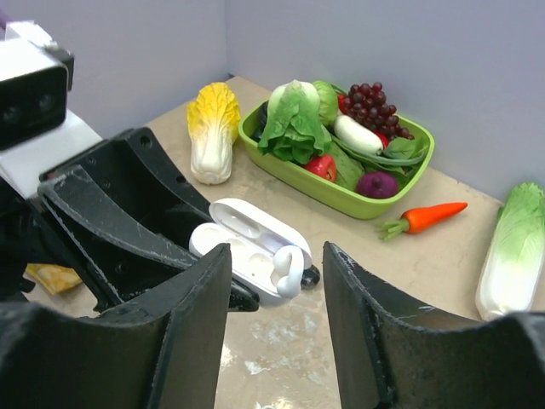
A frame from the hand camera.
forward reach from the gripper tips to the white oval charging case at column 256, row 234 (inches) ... 1
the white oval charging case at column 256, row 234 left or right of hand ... left
